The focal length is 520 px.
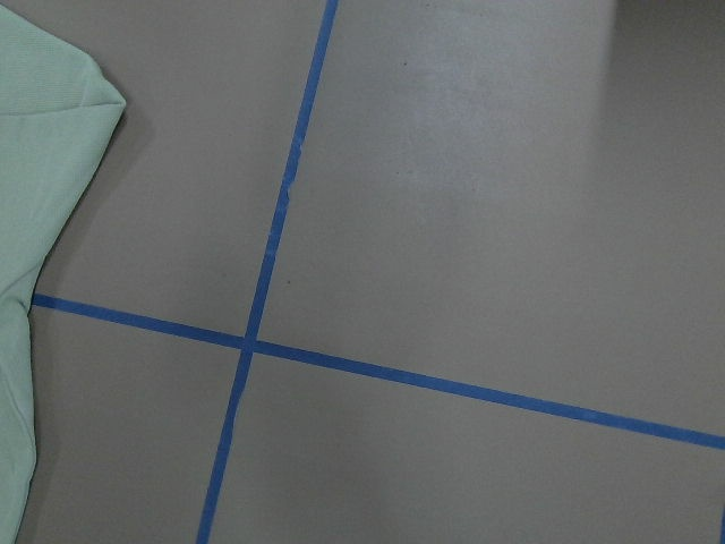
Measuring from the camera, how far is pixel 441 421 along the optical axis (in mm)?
420

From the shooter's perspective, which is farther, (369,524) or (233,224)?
(233,224)

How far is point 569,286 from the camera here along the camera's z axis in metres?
0.432

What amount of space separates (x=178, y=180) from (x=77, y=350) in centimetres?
16.3

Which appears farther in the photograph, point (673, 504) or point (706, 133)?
point (706, 133)

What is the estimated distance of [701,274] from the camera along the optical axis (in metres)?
0.432

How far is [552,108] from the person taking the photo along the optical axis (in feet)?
1.481

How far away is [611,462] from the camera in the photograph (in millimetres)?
415

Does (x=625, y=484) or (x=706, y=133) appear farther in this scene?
(x=706, y=133)

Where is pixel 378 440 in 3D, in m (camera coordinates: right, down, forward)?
(0.012, 0.136, 0.419)

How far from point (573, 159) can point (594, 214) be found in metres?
0.050

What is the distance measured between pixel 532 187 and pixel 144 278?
335 millimetres

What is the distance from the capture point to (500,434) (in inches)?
16.47

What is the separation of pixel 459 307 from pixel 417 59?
21.9 cm

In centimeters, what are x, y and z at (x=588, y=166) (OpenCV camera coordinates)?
(19.1, -8.9, 44.5)

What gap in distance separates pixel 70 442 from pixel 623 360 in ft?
1.480

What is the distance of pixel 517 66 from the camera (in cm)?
45.7

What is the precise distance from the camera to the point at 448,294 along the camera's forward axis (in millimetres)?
433

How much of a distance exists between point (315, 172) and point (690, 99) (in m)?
0.330

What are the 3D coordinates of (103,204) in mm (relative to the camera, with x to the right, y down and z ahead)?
(-221, -56, 446)

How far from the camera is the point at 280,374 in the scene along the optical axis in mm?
426
